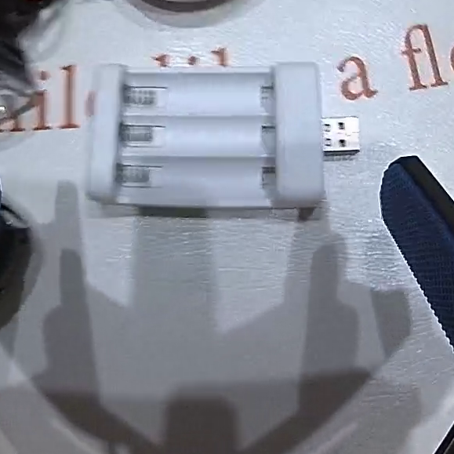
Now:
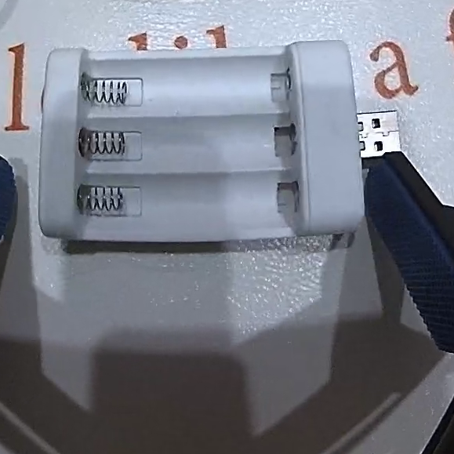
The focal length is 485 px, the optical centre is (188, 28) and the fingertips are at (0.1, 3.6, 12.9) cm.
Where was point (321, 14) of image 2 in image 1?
[301, 37]
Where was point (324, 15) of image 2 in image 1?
[303, 37]
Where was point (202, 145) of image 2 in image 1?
[207, 137]
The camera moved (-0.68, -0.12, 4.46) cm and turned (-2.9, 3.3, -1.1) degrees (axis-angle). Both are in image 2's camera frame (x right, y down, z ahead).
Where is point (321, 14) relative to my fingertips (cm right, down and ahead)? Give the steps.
In image 1: (301, 37)
Lens distortion: small
Without the rotation = (301, 37) rotated by (2.9, -3.3, 1.1) degrees = (272, 14)
Parallax in x = 272 - 321 = -49 px
Pixels from centre = 272 - 188 = 84 px
Depth = (focal length * move right - pixels from centre * move ahead) / parallax = (485 * (-0.68) - 84 * 4.46) / (-49) = (-329.8 - 374.64) / (-49) = -704.44 / (-49) = 14.4 cm
Right of the camera ≈ 4.1 cm
Down from the camera ≈ -0.4 cm
From the fingertips = (right, down, depth) - fingertips = (4.1, -0.4, 14.4) - (0.1, 3.6, 12.9) = (4.0, -4.0, 1.5) cm
Is that point where the fingertips would close? no
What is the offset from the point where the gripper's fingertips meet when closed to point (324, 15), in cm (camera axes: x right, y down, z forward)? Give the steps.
In image 1: (303, 37)
Lens distortion: small
Without the rotation = (303, 37) rotated by (2.9, -3.3, 1.1) degrees = (274, 14)
Parallax in x = 274 - 324 = -50 px
Pixels from centre = 274 - 188 = 86 px
Depth = (focal length * move right - pixels from centre * move ahead) / parallax = (485 * (-0.68) - 86 * 4.46) / (-50) = (-329.8 - 383.56) / (-50) = -713.36 / (-50) = 14.3 cm
Right of the camera = (x - centre x) * depth / focal length = (324 - 188) * 14.3 / 485 = 4.0 cm
Down from the camera = (y - centre y) * depth / focal length = (15 - 28) * 14.3 / 485 = -0.4 cm
From the fingertips = (right, down, depth) - fingertips = (4.0, -0.4, 14.3) - (0.1, 3.6, 12.9) = (3.9, -4.0, 1.4) cm
Is that point where the fingertips would close? no
